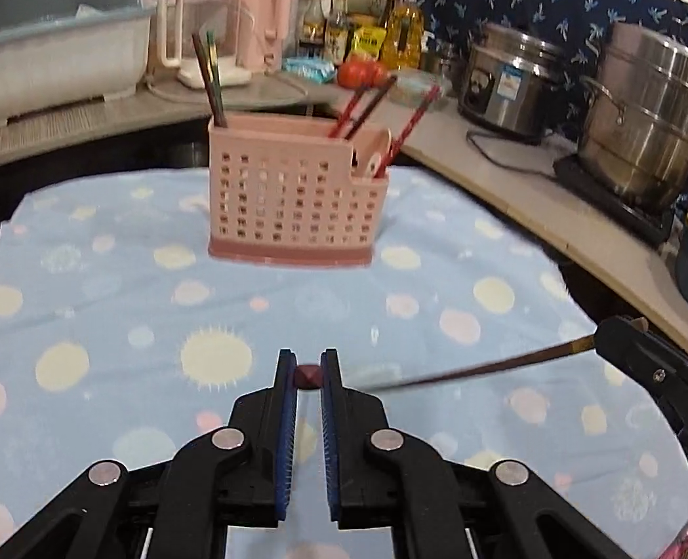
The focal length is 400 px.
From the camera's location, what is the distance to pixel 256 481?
69 millimetres

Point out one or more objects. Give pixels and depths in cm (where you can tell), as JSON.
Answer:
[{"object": "reddish chopstick", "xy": [309, 376]}, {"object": "blue dotted tablecloth", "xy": [98, 303], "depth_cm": 34.2}, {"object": "pink perforated utensil basket", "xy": [298, 208], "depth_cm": 40.3}]

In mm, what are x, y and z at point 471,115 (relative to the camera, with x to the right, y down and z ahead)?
(322, -398, 906)

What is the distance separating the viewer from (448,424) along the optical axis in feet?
1.04

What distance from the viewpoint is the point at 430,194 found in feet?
2.13

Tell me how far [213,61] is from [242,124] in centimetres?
7.8

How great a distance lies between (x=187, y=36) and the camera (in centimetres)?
70.6

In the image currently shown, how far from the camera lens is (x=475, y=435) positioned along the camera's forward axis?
12.27 inches

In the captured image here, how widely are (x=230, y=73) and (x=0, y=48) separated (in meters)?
0.48

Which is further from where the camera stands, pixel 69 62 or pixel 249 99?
pixel 249 99

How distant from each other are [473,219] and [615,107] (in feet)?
1.21

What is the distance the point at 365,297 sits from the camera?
423mm

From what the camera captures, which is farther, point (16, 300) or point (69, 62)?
point (69, 62)

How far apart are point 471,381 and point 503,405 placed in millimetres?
39

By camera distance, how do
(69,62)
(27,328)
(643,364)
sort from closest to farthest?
(643,364), (27,328), (69,62)

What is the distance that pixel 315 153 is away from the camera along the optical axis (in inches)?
14.39

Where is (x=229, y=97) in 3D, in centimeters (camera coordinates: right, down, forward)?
(-21.7, -35.0, 69.7)

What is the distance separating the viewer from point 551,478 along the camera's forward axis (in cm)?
28.3
